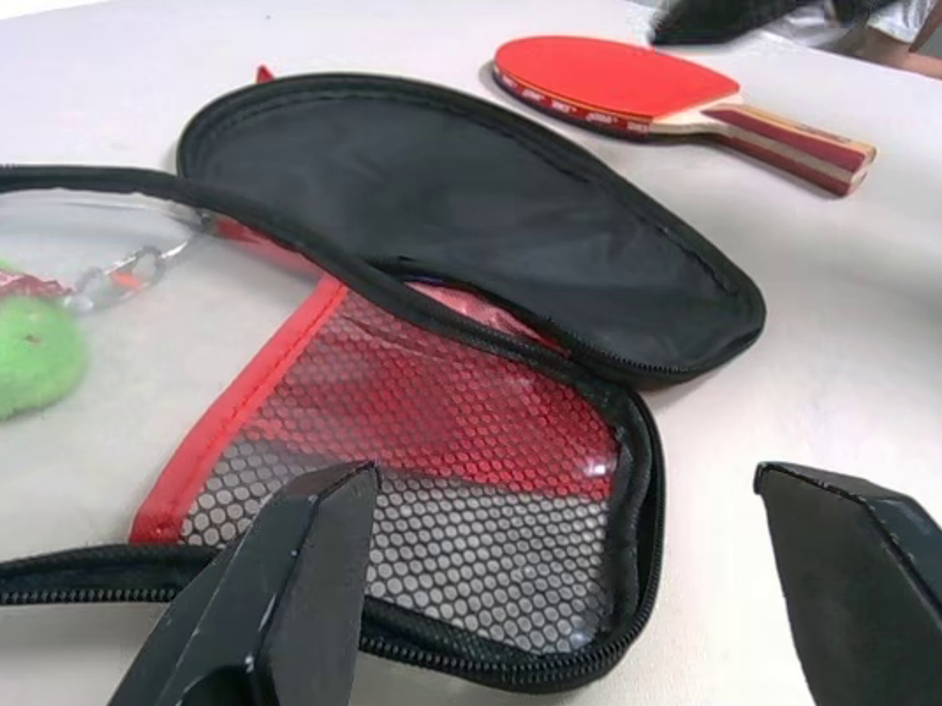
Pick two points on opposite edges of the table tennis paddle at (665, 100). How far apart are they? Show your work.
True span ≈ 24.4 cm
Opposite edges: (497, 56), (873, 156)
Span in the image = √((873 − 497)² + (156 − 56)²) = 389 px
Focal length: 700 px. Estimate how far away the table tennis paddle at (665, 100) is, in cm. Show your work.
Distance = focal length × true span ÷ span in the image = 700 × 24.4 ÷ 389 = 43.9 cm
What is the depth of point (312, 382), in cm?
20.6
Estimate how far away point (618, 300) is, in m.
0.265
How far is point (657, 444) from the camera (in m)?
0.209
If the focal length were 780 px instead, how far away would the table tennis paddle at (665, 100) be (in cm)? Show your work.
Distance = focal length × true span ÷ span in the image = 780 × 24.4 ÷ 389 = 48.9 cm
